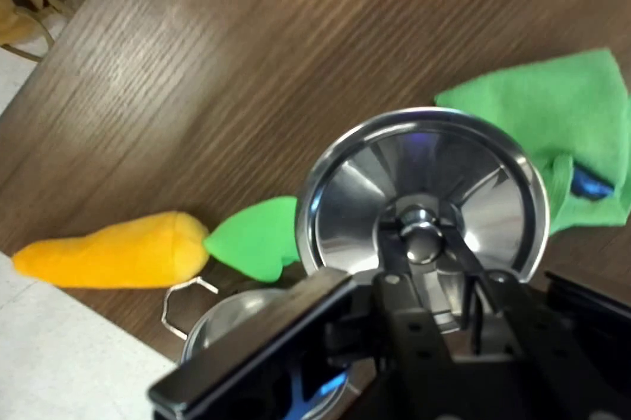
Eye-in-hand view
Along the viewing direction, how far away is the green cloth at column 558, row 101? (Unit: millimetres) 239 millimetres.
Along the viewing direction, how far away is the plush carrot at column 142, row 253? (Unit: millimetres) 224 millimetres.
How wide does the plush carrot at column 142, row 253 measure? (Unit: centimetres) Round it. 3 centimetres.
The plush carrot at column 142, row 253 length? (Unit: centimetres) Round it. 9 centimetres.
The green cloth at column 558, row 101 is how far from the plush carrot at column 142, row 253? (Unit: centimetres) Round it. 24 centimetres.
